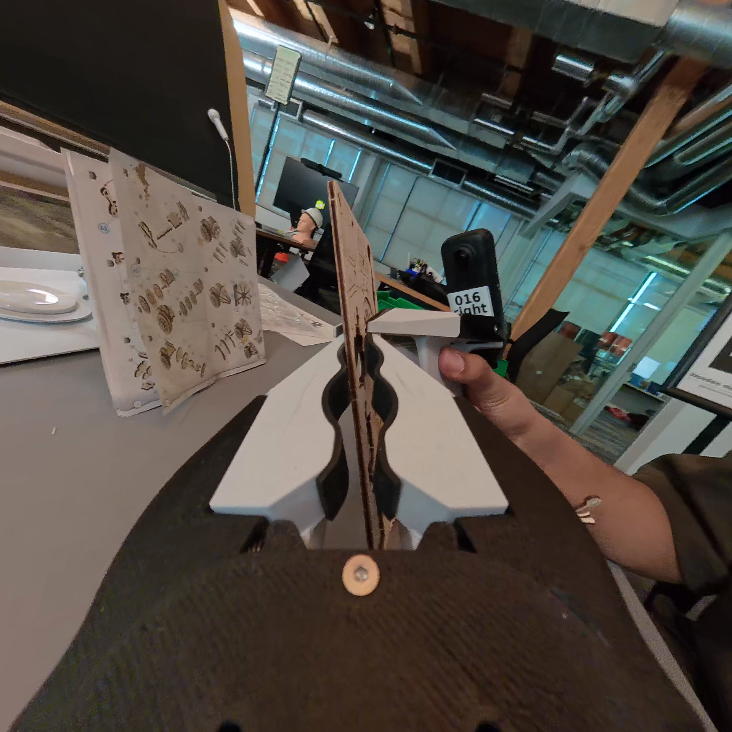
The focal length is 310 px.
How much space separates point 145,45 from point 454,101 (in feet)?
16.686

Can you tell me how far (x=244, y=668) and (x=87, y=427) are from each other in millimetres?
224

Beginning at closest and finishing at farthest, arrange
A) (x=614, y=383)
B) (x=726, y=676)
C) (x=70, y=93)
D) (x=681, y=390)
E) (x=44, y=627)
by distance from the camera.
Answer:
1. (x=44, y=627)
2. (x=70, y=93)
3. (x=726, y=676)
4. (x=681, y=390)
5. (x=614, y=383)

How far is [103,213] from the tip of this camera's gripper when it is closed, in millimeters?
189

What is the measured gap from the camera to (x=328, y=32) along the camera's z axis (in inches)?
159.78

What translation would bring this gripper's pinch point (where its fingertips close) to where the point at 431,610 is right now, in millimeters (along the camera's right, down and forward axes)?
(10, 51, -106)

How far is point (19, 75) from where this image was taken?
16.5cm

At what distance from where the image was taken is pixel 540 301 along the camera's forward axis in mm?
2644

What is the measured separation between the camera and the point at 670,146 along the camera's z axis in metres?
2.276

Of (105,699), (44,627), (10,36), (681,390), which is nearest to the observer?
(105,699)

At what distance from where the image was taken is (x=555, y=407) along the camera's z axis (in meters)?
4.189

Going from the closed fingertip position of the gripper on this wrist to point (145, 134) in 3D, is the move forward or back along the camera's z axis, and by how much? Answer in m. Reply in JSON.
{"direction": "forward", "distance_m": 0.080}

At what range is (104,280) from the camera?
0.648ft

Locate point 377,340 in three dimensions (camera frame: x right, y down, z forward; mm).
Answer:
(5, -10, 125)

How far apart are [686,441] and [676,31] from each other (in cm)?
265.1

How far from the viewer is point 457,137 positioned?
15.235ft

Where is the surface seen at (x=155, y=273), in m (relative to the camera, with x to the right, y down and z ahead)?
(-0.146, -0.064, 0.213)

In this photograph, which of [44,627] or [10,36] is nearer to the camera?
[44,627]

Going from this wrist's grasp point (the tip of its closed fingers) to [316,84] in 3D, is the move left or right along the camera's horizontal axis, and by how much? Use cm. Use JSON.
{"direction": "left", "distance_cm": 78.5}

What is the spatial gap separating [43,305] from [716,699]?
612 mm

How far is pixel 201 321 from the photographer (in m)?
0.270

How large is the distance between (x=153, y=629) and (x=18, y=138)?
0.790 feet

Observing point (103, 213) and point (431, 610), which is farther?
point (103, 213)

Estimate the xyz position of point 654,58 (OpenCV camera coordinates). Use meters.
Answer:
(1.971, -2.104, 2.099)

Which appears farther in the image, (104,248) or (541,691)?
(104,248)

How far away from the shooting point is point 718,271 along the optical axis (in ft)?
12.599

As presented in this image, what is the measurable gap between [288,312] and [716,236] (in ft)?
14.825
